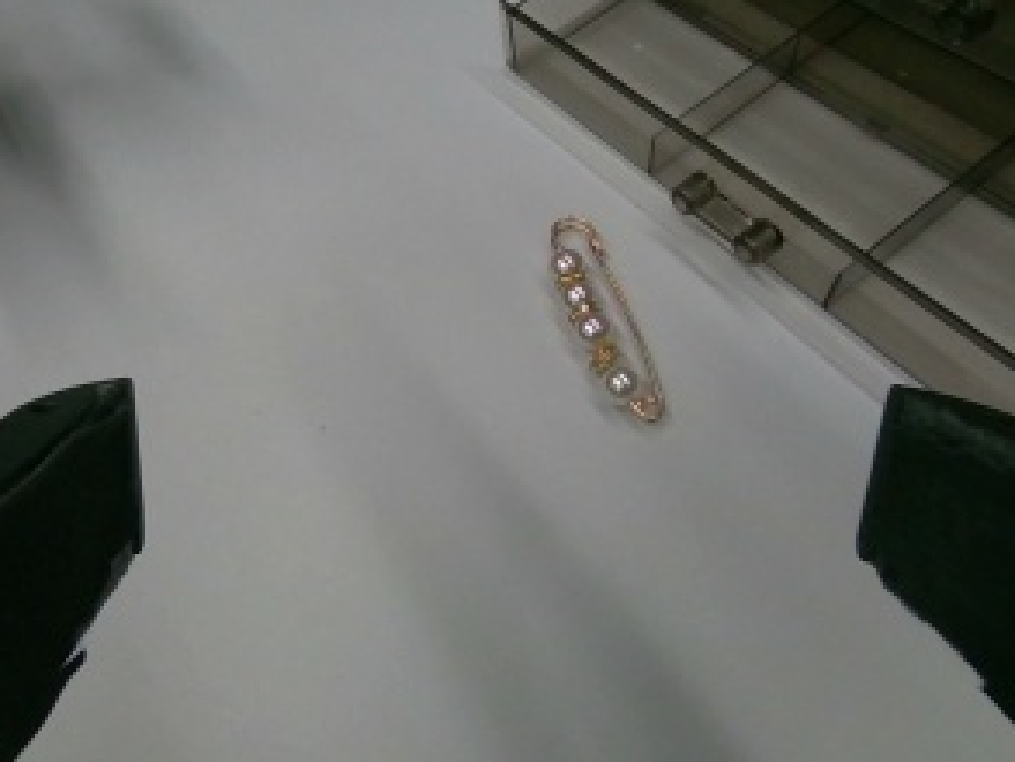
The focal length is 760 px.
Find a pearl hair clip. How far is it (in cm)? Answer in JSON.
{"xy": [635, 389], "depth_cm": 21.3}
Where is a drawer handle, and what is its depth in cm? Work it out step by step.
Location: (749, 233)
Edges: (683, 182), (771, 254)
Apparent span = √((771 − 683)² + (254 − 182)²) = 114 px
Actual span ≈ 3.4 cm
Depth = focal length × actual span ÷ apparent span = 760 × 3.4 ÷ 114 = 22.7 cm
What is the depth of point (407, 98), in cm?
29.6
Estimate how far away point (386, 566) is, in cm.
20.4
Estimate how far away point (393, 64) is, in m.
0.308
